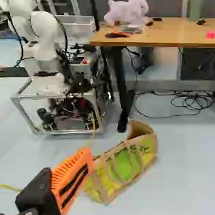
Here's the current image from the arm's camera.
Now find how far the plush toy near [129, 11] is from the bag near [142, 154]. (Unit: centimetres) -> 90.8
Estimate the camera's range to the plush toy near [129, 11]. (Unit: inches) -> 44.3
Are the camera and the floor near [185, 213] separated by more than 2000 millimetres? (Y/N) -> N
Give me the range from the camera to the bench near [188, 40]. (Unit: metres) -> 0.868
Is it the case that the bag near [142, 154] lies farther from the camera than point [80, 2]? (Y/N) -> N
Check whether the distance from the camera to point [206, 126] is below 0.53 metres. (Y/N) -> N
